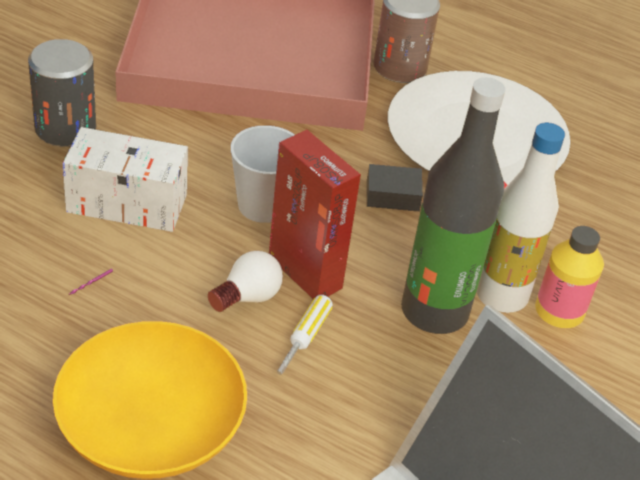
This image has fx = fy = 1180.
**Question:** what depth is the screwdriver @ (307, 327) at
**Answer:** 1.23 m

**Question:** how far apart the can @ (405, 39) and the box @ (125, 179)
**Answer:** 0.44 m

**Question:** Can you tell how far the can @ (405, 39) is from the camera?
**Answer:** 1.53 m

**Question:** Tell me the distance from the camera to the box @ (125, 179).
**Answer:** 1.29 m

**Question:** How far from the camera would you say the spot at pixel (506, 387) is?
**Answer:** 1.04 m

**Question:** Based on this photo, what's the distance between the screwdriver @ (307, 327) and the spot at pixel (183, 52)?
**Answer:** 0.52 m

